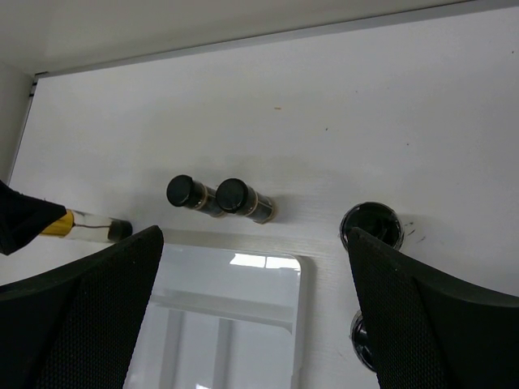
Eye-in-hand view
Q1. How far laterally do the gripper fingers have to travel to be aligned with the white divided tray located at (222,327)?
A1. 56 millimetres to the left

Q2. fingertips—the short black-capped bottle located at (237,198) distance?
A2. around 215 millimetres

Q3. In gripper-forward terms, how far away is the white divided tray from the tips?
A3. around 57 millimetres

